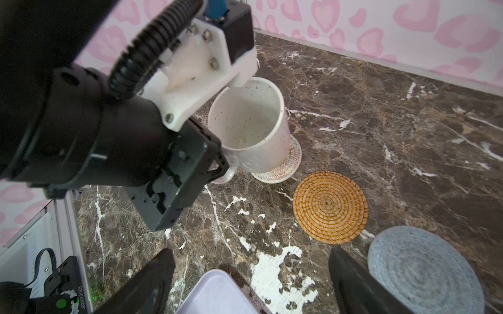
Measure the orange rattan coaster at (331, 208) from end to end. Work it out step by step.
Physical span ≈ 10.7 cm
Endpoints: (305, 232), (355, 183)
Apparent span = √((355 - 305)² + (232 - 183)²) = 70 px
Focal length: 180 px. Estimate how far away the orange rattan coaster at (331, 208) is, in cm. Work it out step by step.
Depth = focal length · physical span / apparent span = 180 · 10.7 / 70 = 27.5 cm
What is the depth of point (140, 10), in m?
0.434
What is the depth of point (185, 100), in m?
0.114
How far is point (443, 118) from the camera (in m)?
0.285
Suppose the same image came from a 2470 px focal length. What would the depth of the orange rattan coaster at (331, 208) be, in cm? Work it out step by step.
Depth = focal length · physical span / apparent span = 2470 · 10.7 / 70 = 377.6 cm
